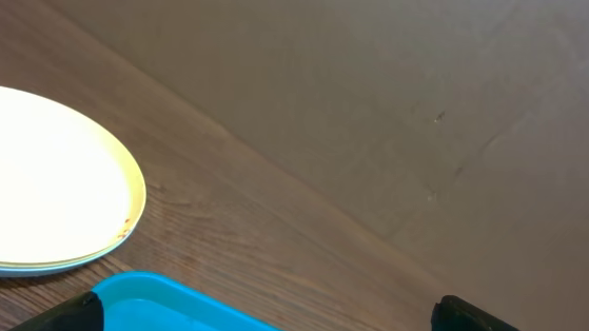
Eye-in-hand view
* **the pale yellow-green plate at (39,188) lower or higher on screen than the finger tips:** higher
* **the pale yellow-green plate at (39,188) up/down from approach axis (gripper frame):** down 1.9 inches
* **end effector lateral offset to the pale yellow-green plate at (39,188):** left 7.4 inches
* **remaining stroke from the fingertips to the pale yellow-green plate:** 7.0 inches
